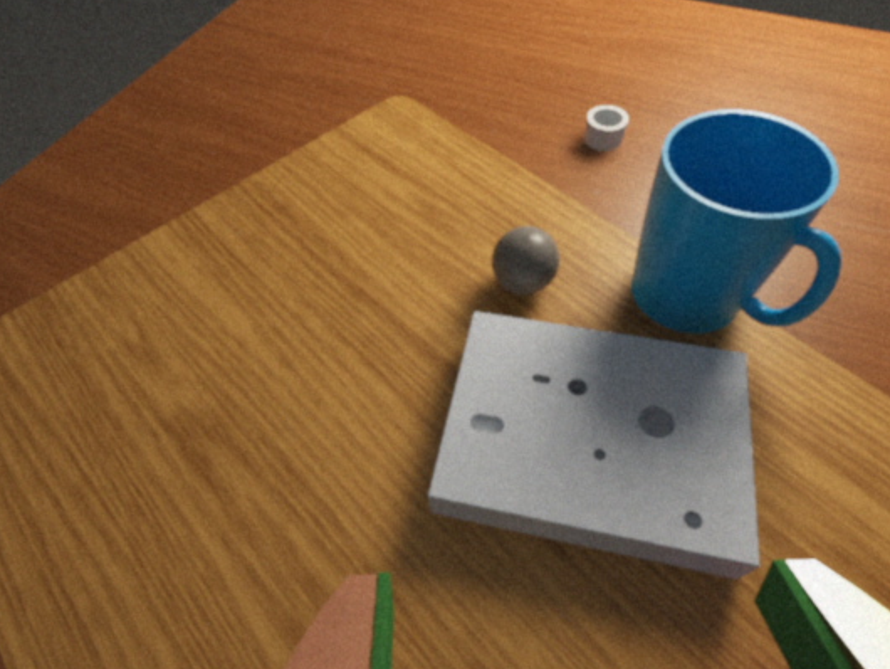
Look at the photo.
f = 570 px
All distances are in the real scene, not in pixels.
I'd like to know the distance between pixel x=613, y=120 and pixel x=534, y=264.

189 mm

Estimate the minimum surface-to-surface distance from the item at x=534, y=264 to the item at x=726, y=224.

46 mm

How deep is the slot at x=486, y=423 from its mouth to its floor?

4 mm

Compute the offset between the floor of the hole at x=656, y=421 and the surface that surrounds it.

9 mm

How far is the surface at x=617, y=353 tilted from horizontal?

0 deg

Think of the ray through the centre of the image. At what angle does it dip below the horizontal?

55 deg

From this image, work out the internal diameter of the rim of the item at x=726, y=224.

77 mm

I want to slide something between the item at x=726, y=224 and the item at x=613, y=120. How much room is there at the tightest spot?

108 mm

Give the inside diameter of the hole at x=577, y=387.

10 mm

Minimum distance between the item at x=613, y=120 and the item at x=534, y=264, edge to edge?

128 mm

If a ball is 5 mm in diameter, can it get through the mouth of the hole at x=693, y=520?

yes

